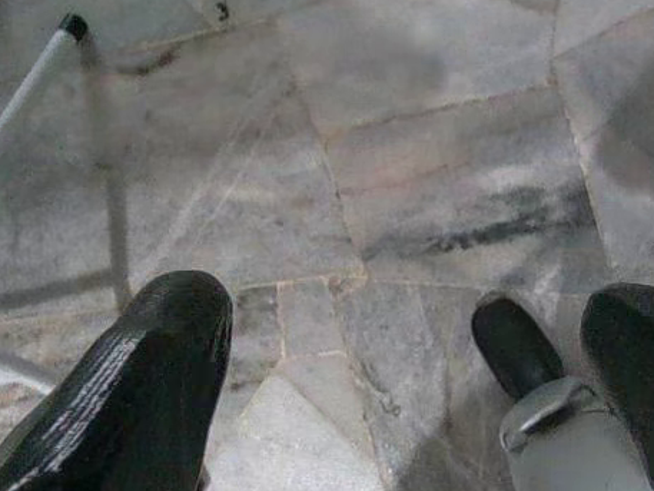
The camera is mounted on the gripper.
Question: If I'm looking through this camera, how far away is the spot at (100, 268)? A rough figure will do.
Answer: ~76 cm

Question: Length of the straight line joining the spot at (212, 228) and the spot at (10, 372)? A rough figure will do.
Answer: ~26 cm

Question: More than 40 cm between the camera and the spot at (86, 76)?
Answer: yes

Question: Please determine whether the spot at (621, 151) is closer to the camera than the spot at (52, 125).
Answer: yes

